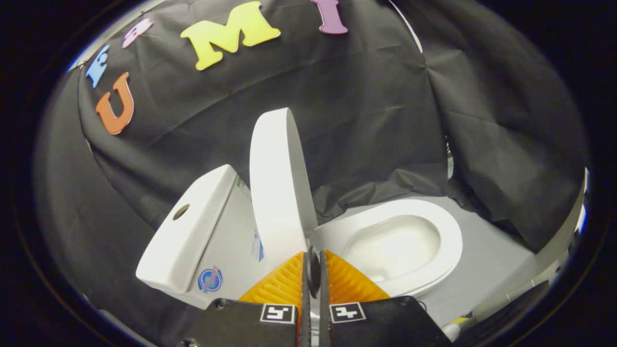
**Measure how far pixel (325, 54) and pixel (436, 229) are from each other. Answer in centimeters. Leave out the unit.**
98.5

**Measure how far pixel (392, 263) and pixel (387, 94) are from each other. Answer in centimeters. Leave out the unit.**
98.7

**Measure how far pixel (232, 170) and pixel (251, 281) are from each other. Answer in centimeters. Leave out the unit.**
30.8

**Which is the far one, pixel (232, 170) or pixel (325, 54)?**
pixel (325, 54)

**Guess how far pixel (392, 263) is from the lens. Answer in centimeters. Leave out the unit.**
50.9

